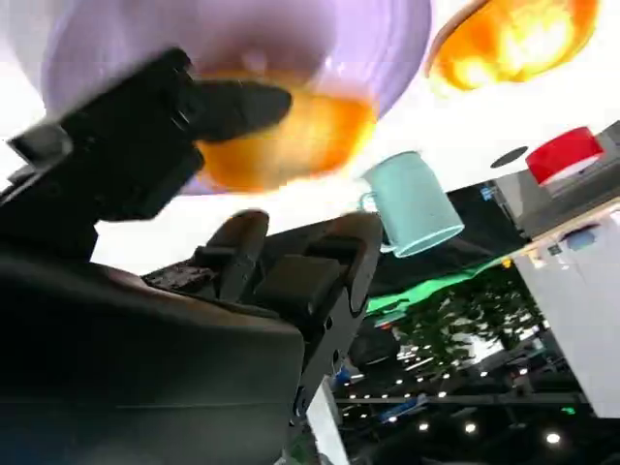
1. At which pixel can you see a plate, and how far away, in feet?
(387, 40), 0.7 feet
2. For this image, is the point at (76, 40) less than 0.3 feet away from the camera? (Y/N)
N
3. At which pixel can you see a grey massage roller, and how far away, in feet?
This photo doesn't show any grey massage roller.
